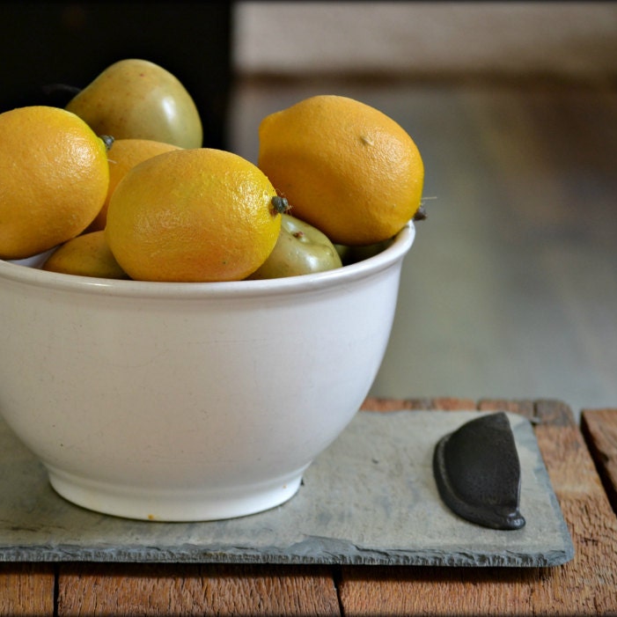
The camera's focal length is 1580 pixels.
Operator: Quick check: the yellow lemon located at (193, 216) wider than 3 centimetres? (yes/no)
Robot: yes
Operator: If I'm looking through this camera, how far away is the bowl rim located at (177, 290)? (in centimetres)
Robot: 72 centimetres
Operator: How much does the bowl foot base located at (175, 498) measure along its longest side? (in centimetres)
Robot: 12 centimetres
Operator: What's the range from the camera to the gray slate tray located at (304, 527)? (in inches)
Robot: 31 inches
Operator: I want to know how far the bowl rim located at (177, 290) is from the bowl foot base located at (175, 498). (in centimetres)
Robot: 13 centimetres
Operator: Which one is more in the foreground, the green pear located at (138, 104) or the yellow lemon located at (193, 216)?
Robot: the yellow lemon
